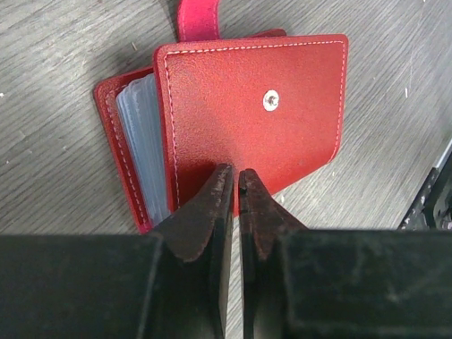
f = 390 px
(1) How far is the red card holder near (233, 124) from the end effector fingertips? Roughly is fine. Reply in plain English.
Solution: I estimate 0.02 meters.
